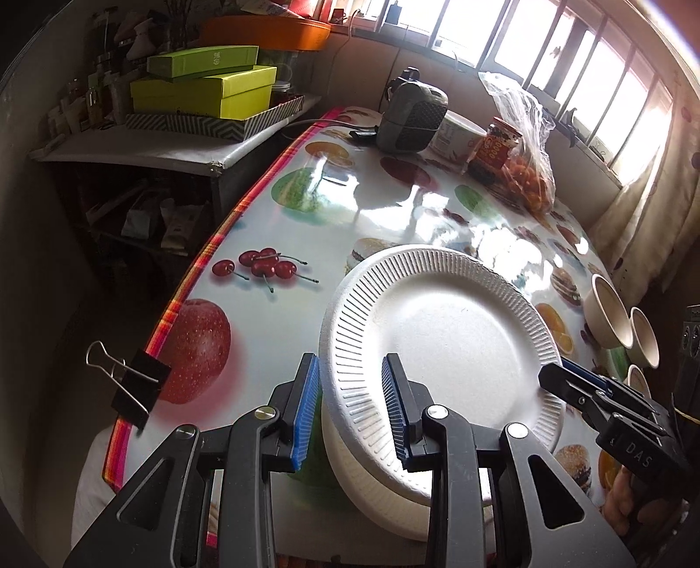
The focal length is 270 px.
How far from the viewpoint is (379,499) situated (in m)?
0.106

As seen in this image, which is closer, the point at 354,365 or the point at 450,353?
the point at 354,365

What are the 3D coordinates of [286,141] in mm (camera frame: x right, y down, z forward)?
(-132, -326, 500)

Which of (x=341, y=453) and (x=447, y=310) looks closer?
(x=341, y=453)

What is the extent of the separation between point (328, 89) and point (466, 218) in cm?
54.6

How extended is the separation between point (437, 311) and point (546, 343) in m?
0.095

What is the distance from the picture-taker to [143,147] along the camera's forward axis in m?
0.298

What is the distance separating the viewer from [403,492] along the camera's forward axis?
8.5 cm

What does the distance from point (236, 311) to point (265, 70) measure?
0.423 m

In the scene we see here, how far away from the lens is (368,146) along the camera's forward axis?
0.403 m

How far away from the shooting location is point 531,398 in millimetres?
141

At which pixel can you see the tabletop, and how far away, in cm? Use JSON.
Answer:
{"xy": [394, 210], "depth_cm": 30.2}

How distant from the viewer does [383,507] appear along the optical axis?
103 mm

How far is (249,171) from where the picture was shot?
1.362 feet

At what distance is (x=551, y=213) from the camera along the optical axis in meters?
0.519

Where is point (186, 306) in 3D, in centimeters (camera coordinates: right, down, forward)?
(-12.2, 1.0, 17.6)

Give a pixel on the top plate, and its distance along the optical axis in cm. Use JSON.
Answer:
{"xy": [442, 337], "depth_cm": 15.9}

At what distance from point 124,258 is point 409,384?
903 millimetres

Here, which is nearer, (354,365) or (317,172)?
(354,365)

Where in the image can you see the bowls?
(613, 315)
